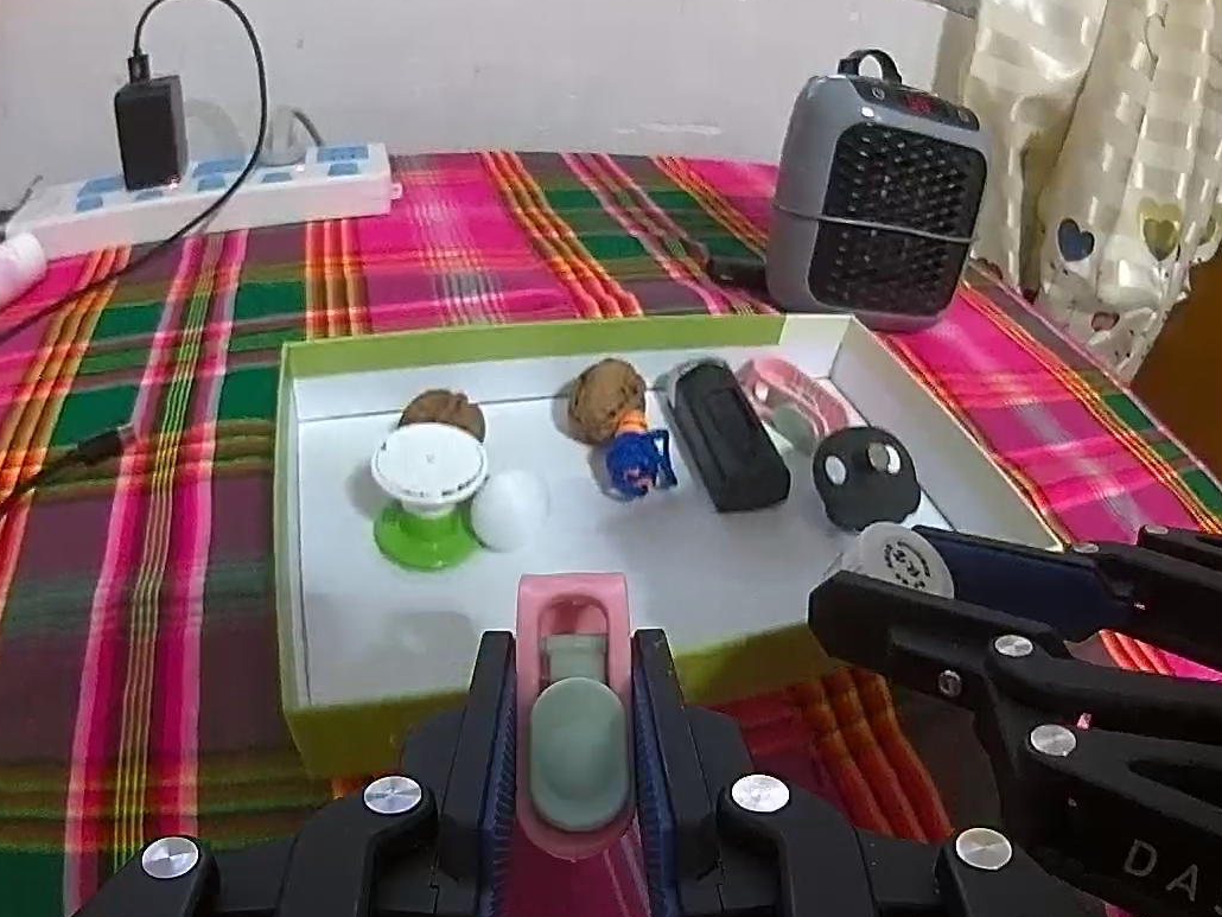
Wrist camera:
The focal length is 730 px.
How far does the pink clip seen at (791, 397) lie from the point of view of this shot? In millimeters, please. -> 279 millimeters from the camera.
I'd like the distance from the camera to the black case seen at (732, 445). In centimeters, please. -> Roughly 25.0 centimeters from the viewpoint.
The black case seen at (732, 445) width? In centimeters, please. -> Approximately 3.0 centimeters.
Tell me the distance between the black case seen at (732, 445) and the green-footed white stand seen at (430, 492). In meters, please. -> That's roughly 0.110 meters.
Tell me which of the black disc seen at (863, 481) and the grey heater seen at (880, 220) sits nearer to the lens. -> The nearer one is the black disc.
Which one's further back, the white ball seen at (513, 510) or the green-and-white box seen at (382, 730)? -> I think the white ball.
